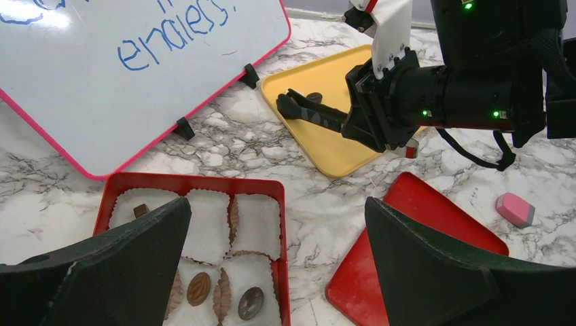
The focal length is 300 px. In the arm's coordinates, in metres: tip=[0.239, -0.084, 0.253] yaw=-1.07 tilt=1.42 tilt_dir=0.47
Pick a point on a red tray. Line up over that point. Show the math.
Red tray: at (352, 288)
Going straight down, the gripper lands at: (241, 284)
Offset right in the image ≈ 0.142 m
Offset up in the image ≈ -0.001 m
Image right, in the arm's axes = (cos(yaw), sin(yaw)) = (cos(-1.07), sin(-1.07)) = (0.480, -0.877)
Image up, in the arm's axes = (-sin(yaw), cos(yaw)) = (0.877, 0.480)
Move = offset right × image right + offset up × image up = 0.142 × (0.480, -0.877) + (-0.001) × (0.877, 0.480) = (0.067, -0.125) m
New position = tip + move = (0.239, -0.084) + (0.067, -0.125) = (0.306, -0.209) m
Length of the move = √(0.067² + (-0.125)²) = 0.142 m
Lined up before moving (within 0.02 m)? 0.142 ≥ 0.02, so no
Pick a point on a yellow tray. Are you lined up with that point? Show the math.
Yellow tray: at (339, 155)
Going straight down, the gripper lands at: (241, 284)
Offset right in the image ≈ 0.141 m
Offset up in the image ≈ 0.199 m
Image right, in the arm's axes = (cos(yaw), sin(yaw)) = (cos(-1.07), sin(-1.07)) = (0.480, -0.877)
Image up, in the arm's axes = (-sin(yaw), cos(yaw)) = (0.877, 0.480)
Move = offset right × image right + offset up × image up = 0.141 × (0.480, -0.877) + 0.199 × (0.877, 0.480) = (0.242, -0.028) m
New position = tip + move = (0.239, -0.084) + (0.242, -0.028) = (0.481, -0.112) m
Length of the move = √(0.242² + (-0.028)²) = 0.244 m
Lined up (within 0.02 m)? 0.244 ≥ 0.02, so no
